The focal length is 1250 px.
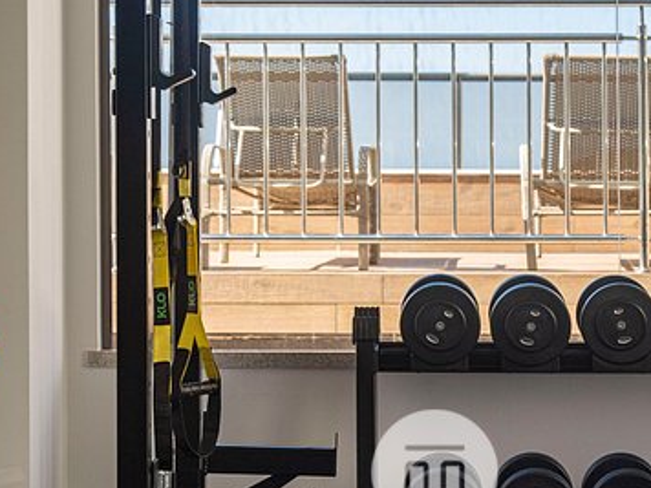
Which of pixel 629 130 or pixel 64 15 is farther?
pixel 629 130

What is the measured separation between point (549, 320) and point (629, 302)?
8.3 inches

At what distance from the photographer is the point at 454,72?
4.41 meters

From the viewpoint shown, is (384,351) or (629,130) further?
(629,130)

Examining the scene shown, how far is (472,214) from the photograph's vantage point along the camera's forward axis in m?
4.74

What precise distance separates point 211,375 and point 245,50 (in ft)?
6.19

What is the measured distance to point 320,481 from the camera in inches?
143

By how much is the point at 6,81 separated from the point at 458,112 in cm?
179

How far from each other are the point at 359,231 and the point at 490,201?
510 mm

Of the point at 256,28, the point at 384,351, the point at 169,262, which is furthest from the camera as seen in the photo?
the point at 256,28

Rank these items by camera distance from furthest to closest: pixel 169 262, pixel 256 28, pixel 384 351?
pixel 256 28 > pixel 384 351 > pixel 169 262

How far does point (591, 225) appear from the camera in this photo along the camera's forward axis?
185 inches

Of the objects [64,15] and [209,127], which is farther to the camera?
[209,127]

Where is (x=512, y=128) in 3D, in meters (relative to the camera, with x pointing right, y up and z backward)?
(0.70, 0.43, -4.67)

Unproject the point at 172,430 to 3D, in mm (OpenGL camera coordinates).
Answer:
(-324, -397, -2766)

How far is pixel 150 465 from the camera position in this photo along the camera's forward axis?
253cm

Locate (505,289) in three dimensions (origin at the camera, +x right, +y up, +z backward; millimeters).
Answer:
(474, -121, -3293)

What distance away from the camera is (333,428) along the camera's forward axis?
3.59m

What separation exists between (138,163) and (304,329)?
5.93 feet

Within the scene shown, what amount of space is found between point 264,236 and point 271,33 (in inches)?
27.0

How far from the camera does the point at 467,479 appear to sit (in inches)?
127

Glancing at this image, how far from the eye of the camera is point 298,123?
440 cm

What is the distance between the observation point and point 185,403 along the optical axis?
3.00 m
